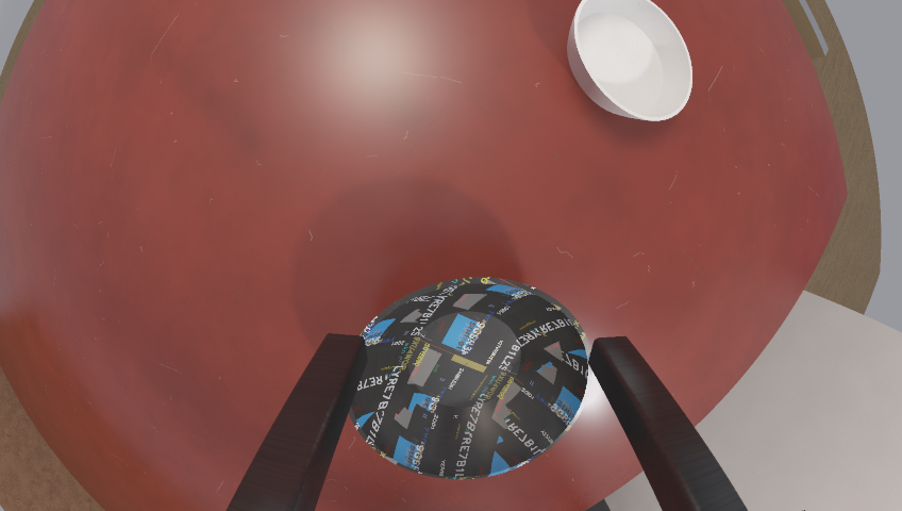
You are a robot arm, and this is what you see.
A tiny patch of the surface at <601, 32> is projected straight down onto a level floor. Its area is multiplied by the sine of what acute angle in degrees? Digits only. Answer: 90
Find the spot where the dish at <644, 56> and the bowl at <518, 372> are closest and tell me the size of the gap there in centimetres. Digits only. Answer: 10.4
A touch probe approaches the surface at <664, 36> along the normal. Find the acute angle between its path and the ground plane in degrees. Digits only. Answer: 14
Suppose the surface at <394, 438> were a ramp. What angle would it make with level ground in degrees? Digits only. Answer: 57
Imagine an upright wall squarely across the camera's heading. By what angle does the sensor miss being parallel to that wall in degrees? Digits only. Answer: 77
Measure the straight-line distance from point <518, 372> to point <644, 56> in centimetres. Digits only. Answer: 21.7
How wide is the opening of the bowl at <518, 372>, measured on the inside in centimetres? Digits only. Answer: 12.3
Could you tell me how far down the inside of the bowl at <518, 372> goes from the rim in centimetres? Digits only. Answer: 3.6
